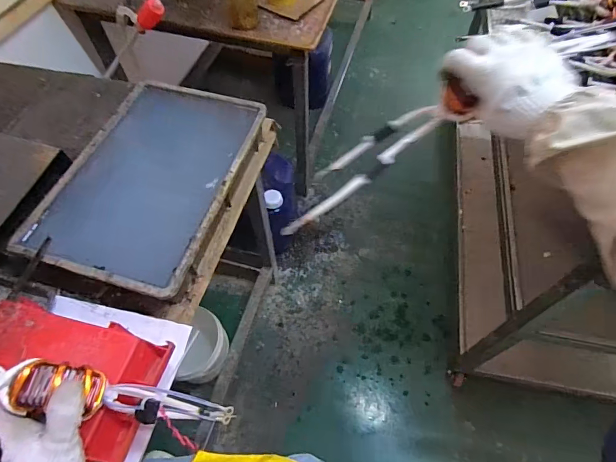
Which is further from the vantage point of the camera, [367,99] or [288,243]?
[367,99]

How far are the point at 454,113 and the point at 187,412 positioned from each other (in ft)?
1.662

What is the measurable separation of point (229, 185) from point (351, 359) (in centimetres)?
89.5

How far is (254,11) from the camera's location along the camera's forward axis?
1.050 metres

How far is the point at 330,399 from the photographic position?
4.226 ft

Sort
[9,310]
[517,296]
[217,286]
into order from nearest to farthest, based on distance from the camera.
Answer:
[9,310], [517,296], [217,286]

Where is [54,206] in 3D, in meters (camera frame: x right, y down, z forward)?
(-0.436, -0.042, 0.656)

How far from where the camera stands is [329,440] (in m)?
1.233

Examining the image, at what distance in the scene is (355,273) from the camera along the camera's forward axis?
150.7cm

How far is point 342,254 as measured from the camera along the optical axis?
1535 mm

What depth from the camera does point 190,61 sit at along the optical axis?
73.47 inches

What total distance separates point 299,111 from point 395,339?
864 millimetres

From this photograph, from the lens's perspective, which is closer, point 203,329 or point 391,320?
point 203,329

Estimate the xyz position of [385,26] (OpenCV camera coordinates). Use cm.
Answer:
(47.4, -125.3, 228.0)

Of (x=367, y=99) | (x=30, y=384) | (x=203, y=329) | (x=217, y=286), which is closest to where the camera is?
(x=30, y=384)

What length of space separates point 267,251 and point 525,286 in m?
0.743

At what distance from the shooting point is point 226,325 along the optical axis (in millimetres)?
1432

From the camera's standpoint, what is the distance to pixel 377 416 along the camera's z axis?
1.250 metres

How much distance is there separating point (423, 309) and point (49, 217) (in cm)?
122.2

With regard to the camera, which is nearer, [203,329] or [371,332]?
[203,329]

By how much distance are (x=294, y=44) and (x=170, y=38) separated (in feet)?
2.988

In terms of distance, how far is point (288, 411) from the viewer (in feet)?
4.181

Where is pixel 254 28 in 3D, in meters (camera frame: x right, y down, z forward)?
(-0.151, -0.579, 1.068)
